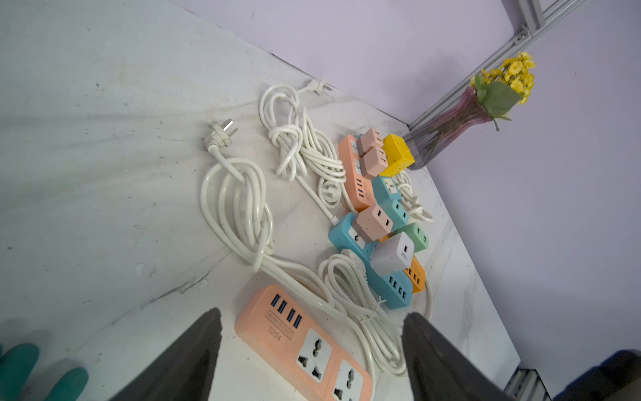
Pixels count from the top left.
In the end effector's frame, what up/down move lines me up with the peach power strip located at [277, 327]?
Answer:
Down 12.0 centimetres.
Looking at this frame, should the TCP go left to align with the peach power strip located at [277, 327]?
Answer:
yep
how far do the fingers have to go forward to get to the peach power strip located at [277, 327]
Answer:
8.2 centimetres.
